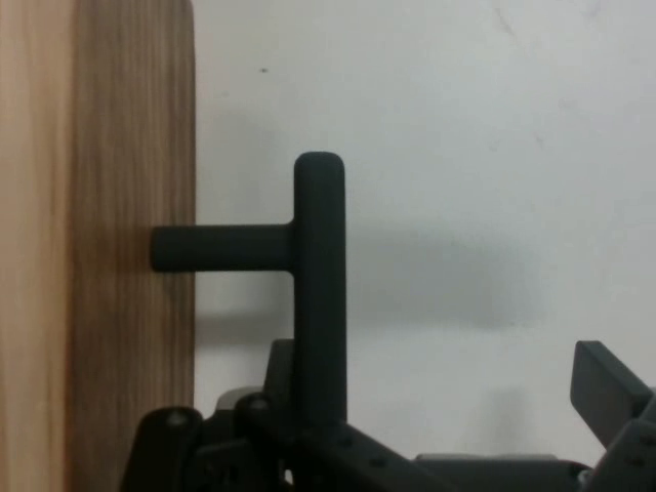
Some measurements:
point x=328, y=278 z-depth (m):
0.135
camera range to point x=218, y=234 (m):
0.154
less depth (point x=482, y=165 vs point x=333, y=329):
point x=333, y=329
